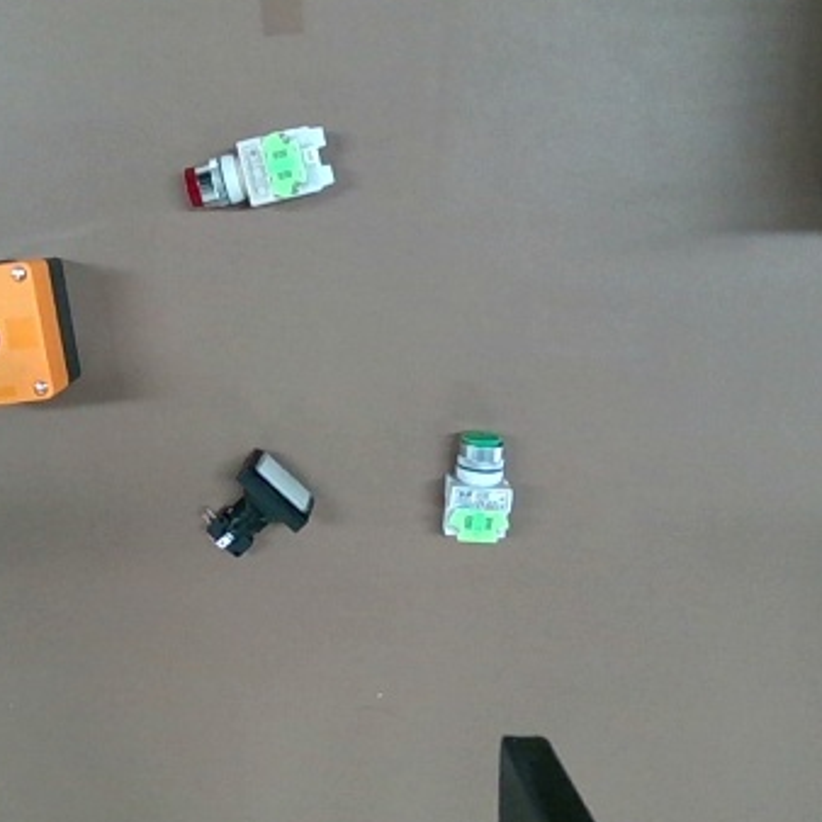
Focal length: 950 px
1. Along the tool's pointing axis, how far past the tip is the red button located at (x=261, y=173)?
Approx. 38.0 cm
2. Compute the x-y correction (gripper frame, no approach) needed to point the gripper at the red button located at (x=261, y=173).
0.5 cm left, 15.8 cm up
